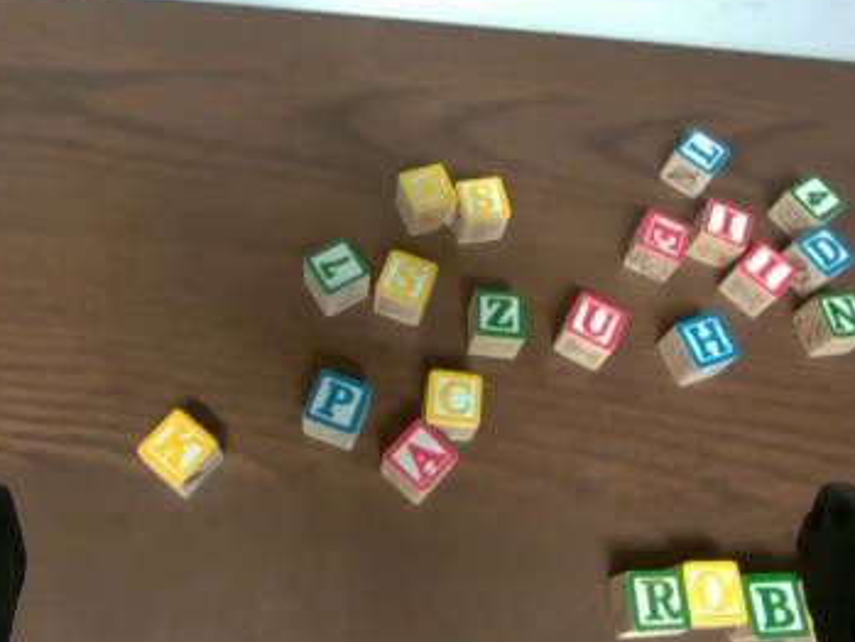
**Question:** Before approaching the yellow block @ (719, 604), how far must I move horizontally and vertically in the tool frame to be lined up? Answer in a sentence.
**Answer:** The gripper should go 15.8 cm to the right and 26.3 cm down.

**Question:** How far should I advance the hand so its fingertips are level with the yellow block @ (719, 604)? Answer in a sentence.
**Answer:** Along the gripper's pointing direction, the yellow block @ (719, 604) lies ahead of the fingertips by 20.8 cm.

